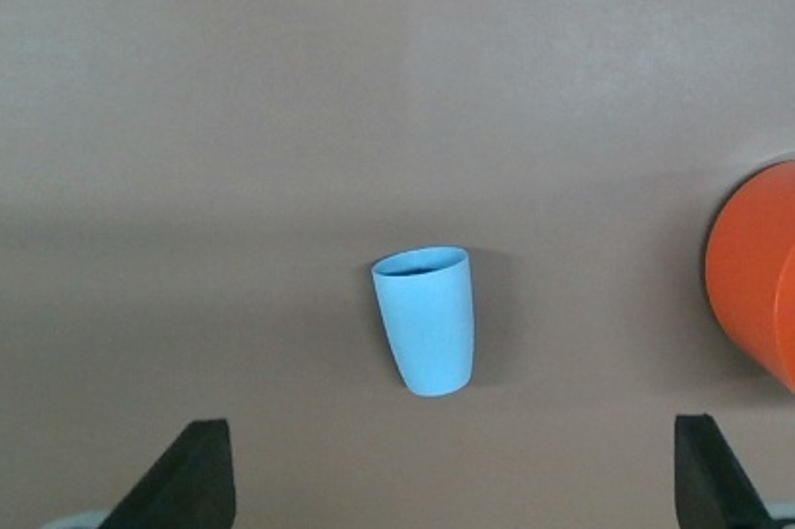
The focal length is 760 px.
Work out how far the light-blue cup at (424,288) is from the camera's viewpoint. Answer in centimetres. Tell me briefly. -> It's roughly 57.9 cm from the lens.
Looking at the image, how far left or right of the fingertips is the light-blue cup at (424,288), in centimetres? Tell me briefly. -> 4.7 cm left, approximately.
